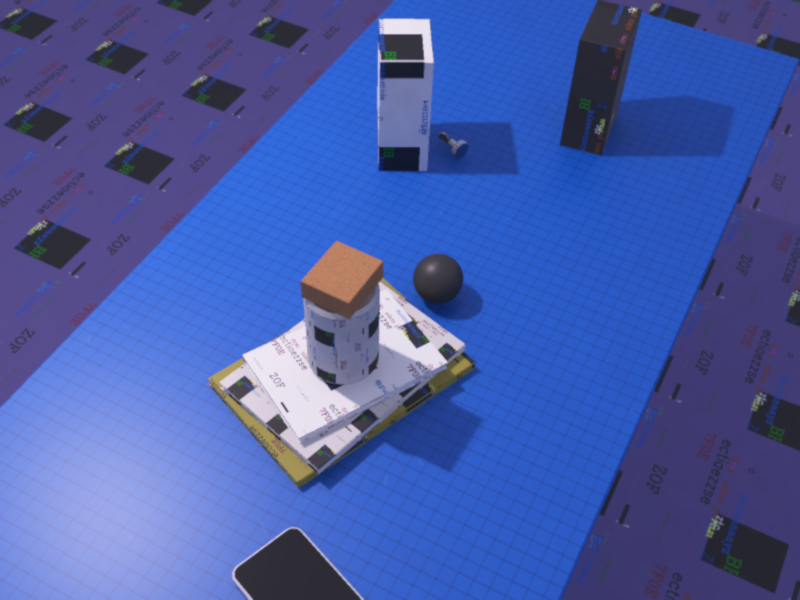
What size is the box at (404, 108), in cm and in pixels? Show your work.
Physical size ≈ 18.6 cm
Opposite edges: (404, 170), (406, 19)
Apparent size = √((406 - 404)² + (170 - 19)²) = 151 px
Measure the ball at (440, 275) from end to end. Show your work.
Physical size ≈ 5.5 cm
Opposite edges: (420, 296), (455, 261)
Apparent size = √((455 - 420)² + (296 - 261)²) = 49 px
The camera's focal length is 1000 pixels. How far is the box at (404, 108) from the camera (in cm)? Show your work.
Depth = focal length · physical size / apparent size = 1000 · 18.6 / 151 = 123.2 cm
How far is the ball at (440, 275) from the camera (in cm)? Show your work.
Depth = focal length · physical size / apparent size = 1000 · 5.5 / 49 = 112.2 cm
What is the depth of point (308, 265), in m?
1.175
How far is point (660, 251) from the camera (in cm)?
120.5
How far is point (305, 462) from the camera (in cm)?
98.5
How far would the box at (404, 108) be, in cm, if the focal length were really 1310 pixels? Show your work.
Depth = focal length · physical size / apparent size = 1310 · 18.6 / 151 = 161.4 cm
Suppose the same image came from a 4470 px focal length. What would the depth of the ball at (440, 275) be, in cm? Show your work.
Depth = focal length · physical size / apparent size = 4470 · 5.5 / 49 = 501.7 cm
